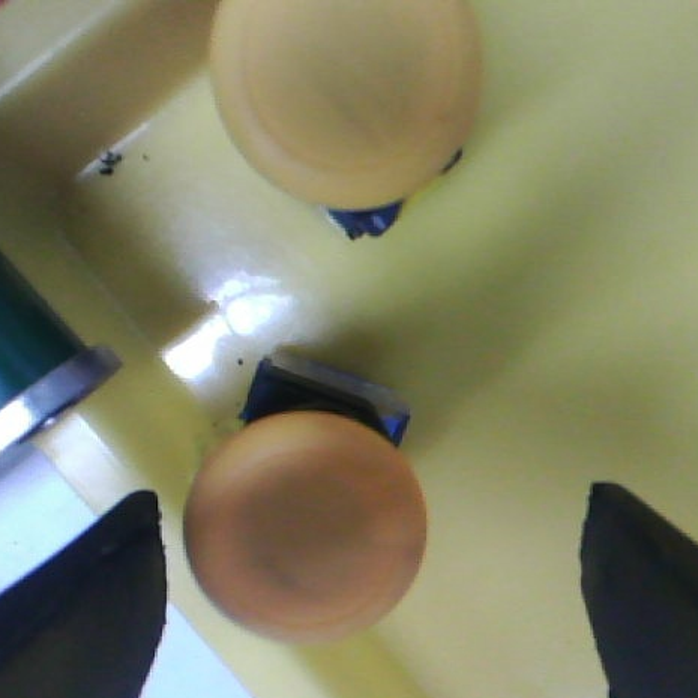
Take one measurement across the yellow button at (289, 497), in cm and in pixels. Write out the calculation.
Physical span ≈ 3.9 cm
Endpoints: (208, 457), (420, 563)
Span in pixels = √((420 - 208)² + (563 - 457)²) = 237 px
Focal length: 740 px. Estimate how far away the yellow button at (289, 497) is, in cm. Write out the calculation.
Depth = focal length × physical span / span in pixels = 740 × 3.9 / 237 = 12.2 cm
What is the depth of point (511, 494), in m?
0.195
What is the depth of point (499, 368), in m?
0.190
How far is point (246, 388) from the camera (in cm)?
18.6
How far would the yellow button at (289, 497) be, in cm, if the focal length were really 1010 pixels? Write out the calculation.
Depth = focal length × physical span / span in pixels = 1010 × 3.9 / 237 = 16.6 cm
